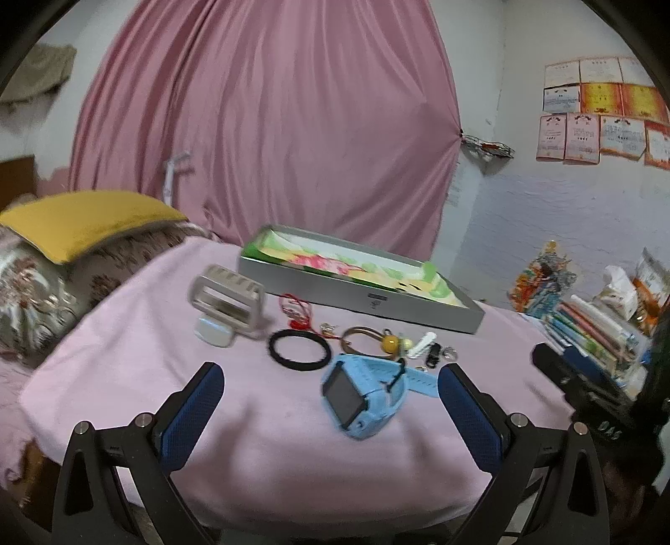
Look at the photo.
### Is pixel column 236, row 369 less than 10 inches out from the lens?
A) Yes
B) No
A)

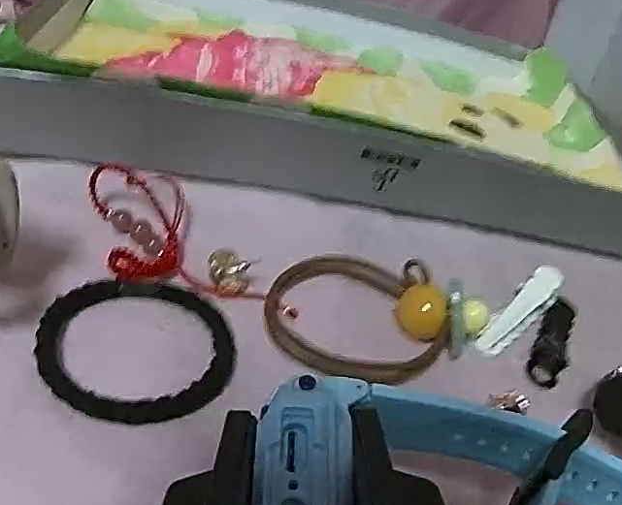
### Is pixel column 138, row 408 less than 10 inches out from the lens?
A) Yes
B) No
A)

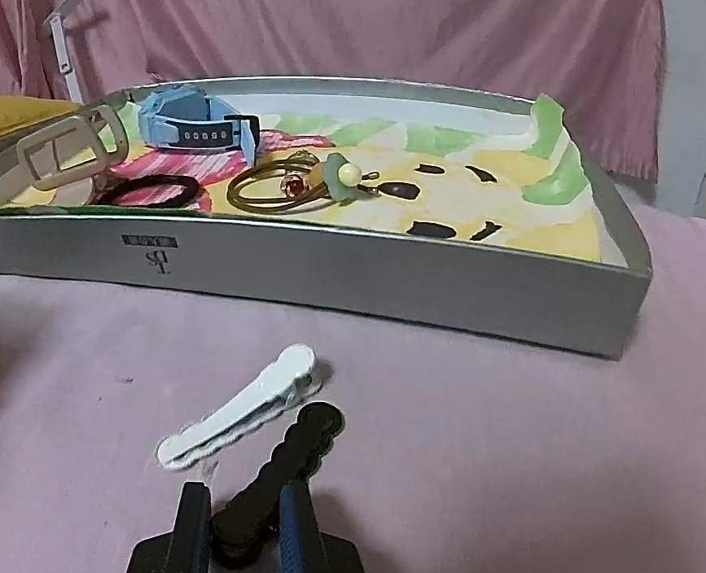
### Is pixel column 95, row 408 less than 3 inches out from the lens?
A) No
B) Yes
A)

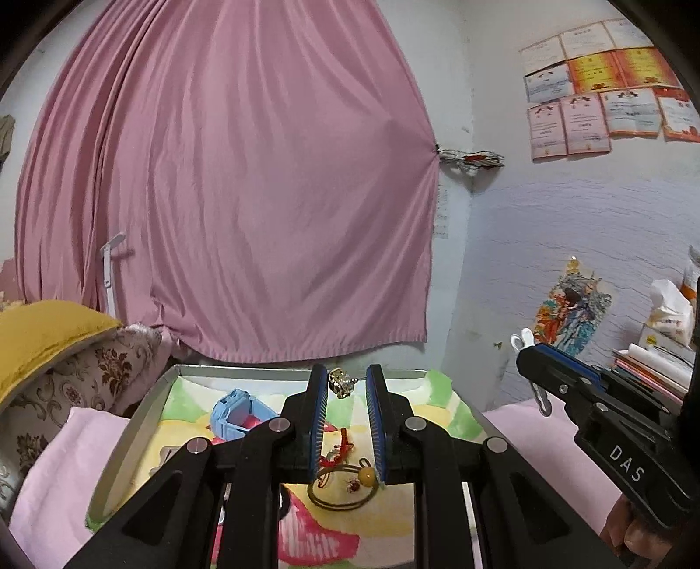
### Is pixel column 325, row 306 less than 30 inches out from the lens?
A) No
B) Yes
A)

